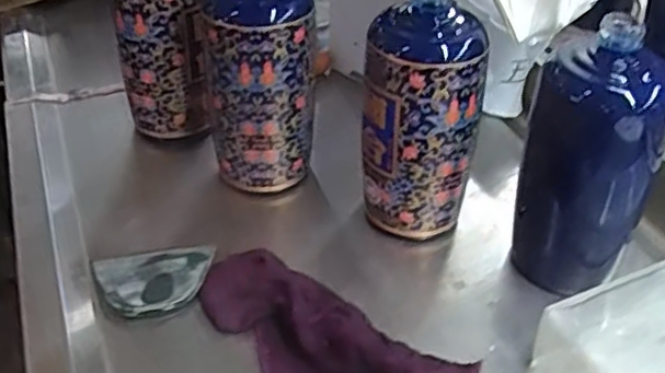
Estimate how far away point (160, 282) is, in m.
0.47
